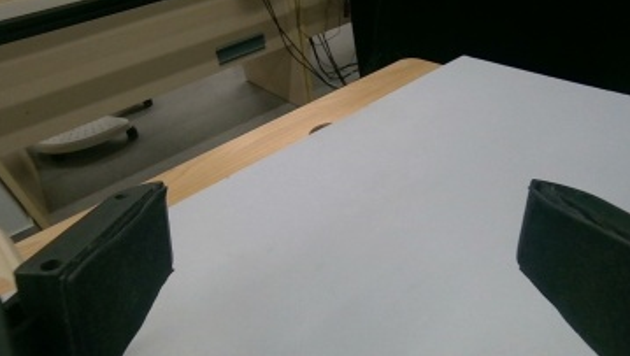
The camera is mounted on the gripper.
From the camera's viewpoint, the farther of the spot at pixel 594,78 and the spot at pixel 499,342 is the spot at pixel 594,78.
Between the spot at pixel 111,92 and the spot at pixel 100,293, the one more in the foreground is the spot at pixel 100,293.
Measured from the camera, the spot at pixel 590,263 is 2.9 in away.
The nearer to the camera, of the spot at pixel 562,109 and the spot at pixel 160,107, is the spot at pixel 562,109.
